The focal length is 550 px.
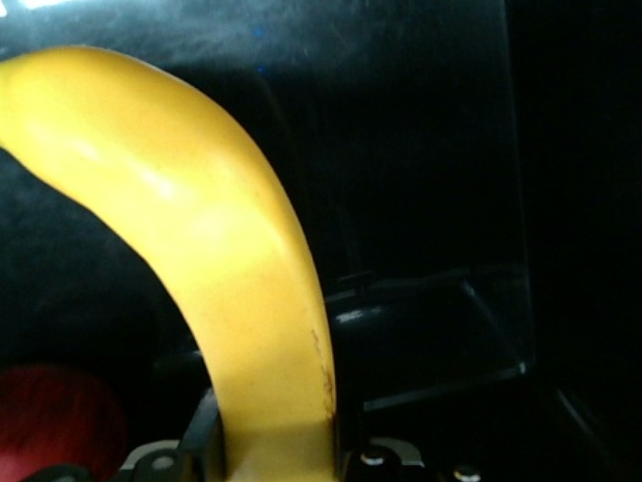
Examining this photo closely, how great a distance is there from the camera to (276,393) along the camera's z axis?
0.140m

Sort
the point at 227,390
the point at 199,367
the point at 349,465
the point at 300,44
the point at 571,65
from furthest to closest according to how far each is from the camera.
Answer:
the point at 199,367 > the point at 300,44 > the point at 571,65 > the point at 227,390 > the point at 349,465

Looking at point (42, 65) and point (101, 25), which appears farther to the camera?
point (101, 25)

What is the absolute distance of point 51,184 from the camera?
13.0 centimetres

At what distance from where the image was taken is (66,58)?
12.5cm

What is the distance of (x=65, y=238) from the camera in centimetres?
20.6

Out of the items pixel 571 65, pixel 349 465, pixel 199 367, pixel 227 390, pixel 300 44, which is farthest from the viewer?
pixel 199 367

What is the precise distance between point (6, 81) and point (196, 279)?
0.213 feet

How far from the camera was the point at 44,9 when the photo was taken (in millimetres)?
173

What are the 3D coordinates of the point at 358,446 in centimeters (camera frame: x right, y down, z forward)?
(0.8, 4.7, 12.6)

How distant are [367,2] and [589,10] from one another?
0.227 ft

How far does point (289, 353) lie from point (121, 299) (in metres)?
0.107

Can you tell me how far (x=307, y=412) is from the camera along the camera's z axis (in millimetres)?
142

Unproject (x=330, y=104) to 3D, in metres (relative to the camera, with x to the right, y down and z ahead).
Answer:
(0.003, -0.049, 0.192)

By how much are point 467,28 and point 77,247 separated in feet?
0.541

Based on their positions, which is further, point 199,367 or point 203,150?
point 199,367

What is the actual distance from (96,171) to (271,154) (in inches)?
3.24

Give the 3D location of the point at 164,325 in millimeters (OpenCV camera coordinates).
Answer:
(-64, 34, 223)

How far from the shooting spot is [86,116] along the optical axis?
12.1 cm

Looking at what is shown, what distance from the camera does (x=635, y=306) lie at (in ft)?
0.540

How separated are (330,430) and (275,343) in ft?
0.095

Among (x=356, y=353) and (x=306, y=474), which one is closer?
(x=306, y=474)

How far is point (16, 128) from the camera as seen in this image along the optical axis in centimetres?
12.4
